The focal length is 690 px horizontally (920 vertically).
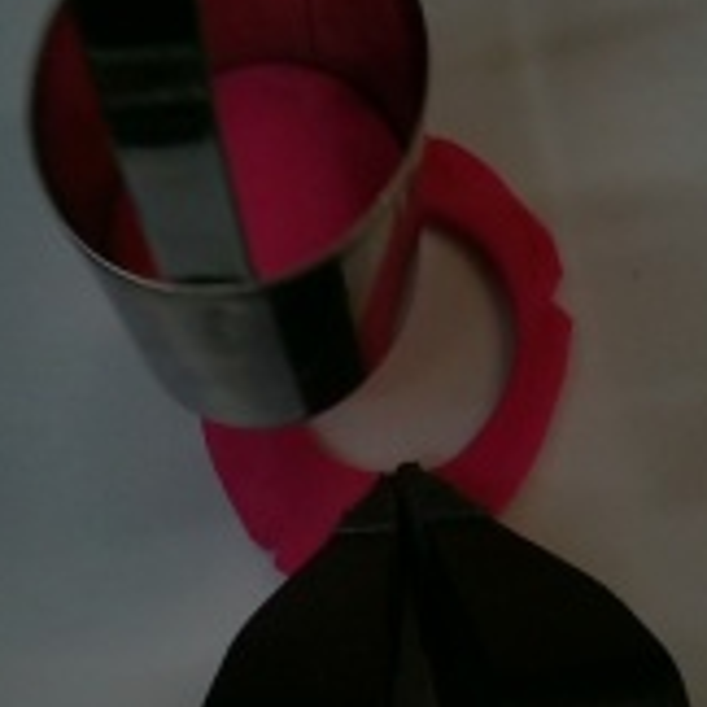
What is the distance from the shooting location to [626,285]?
17.0cm

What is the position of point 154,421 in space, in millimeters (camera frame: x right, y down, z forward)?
(-50, 13, 175)

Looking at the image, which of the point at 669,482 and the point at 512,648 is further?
the point at 669,482

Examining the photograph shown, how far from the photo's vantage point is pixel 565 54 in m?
0.20

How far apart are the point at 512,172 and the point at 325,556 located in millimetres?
110

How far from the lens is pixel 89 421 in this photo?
179 millimetres

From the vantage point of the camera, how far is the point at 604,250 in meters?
0.17

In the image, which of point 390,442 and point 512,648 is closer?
point 512,648

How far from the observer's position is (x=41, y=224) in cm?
20.4

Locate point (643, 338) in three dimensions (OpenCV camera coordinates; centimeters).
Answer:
(7.1, -0.3, 16.4)

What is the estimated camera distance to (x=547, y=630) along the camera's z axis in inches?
3.17

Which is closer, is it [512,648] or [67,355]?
[512,648]

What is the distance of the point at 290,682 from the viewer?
0.08 meters

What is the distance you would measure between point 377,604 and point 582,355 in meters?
0.09

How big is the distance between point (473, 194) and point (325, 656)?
0.11 meters

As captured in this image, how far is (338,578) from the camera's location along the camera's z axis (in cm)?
10.0

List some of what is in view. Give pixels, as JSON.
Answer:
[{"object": "cutter", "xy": [220, 281]}]

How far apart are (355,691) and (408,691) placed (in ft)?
0.21
